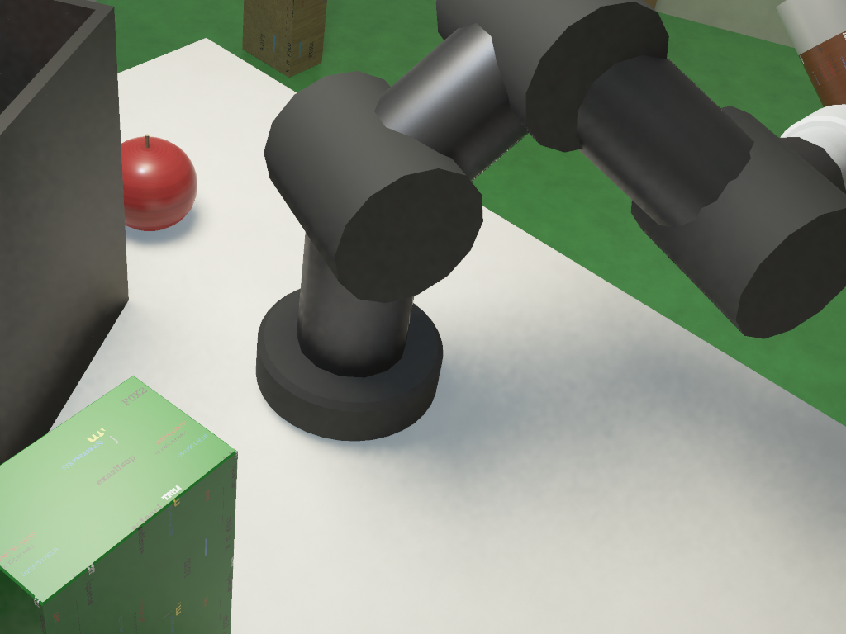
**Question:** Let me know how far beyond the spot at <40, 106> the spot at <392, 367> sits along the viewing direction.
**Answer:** 14.8 cm.

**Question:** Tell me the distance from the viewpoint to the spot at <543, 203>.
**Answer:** 232.3 cm.

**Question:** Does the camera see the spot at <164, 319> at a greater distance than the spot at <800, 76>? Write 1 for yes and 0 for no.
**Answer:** 0

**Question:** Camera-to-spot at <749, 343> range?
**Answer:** 209.4 cm.

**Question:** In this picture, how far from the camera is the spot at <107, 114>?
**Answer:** 66.6 cm.

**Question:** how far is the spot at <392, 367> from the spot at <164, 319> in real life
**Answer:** 16.6 cm.

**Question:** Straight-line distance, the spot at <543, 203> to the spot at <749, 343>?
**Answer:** 50.2 cm.

